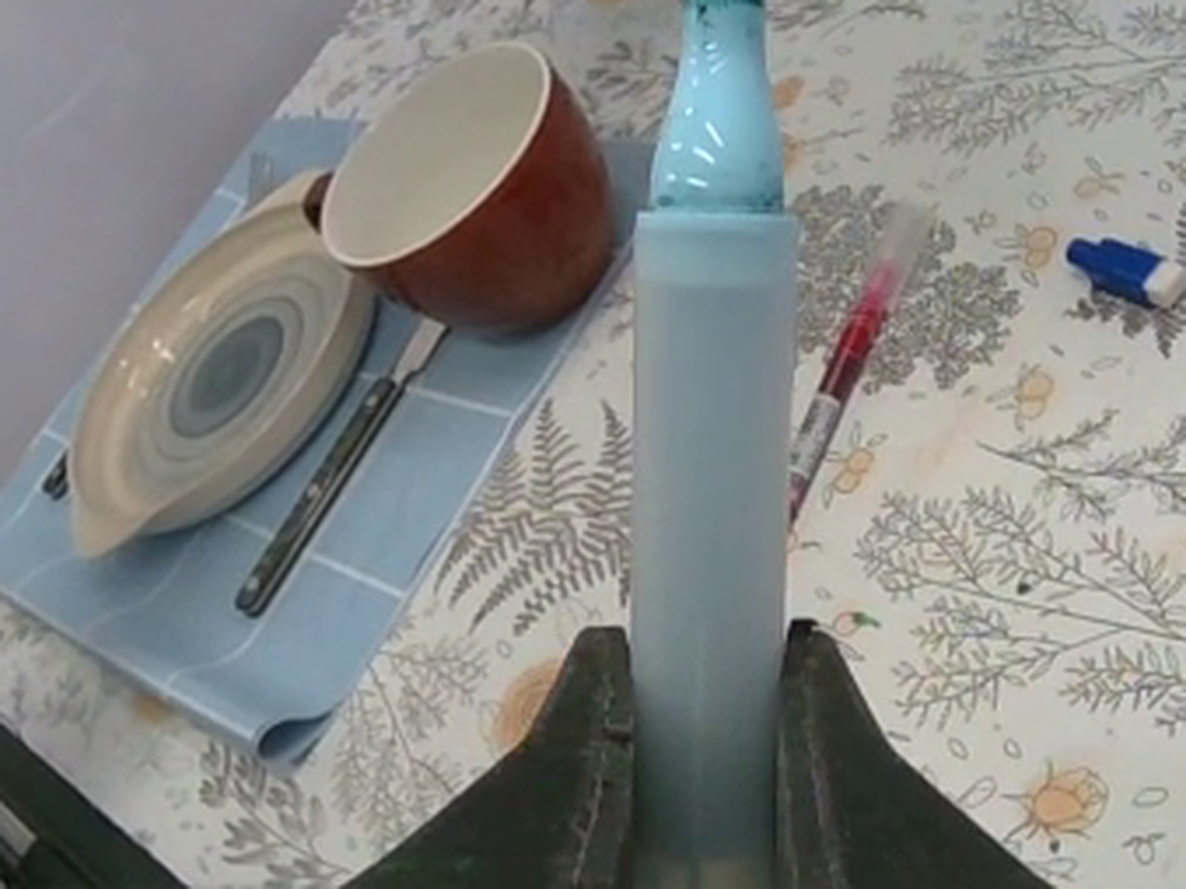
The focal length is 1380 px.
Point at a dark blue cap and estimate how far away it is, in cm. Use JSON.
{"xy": [1121, 271], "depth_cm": 41.4}
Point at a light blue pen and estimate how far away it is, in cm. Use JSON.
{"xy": [715, 439], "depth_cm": 11.8}
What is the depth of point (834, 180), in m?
0.523
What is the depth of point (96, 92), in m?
0.791
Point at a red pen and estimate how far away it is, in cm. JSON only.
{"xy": [841, 369], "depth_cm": 46.0}
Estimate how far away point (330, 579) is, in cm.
55.3
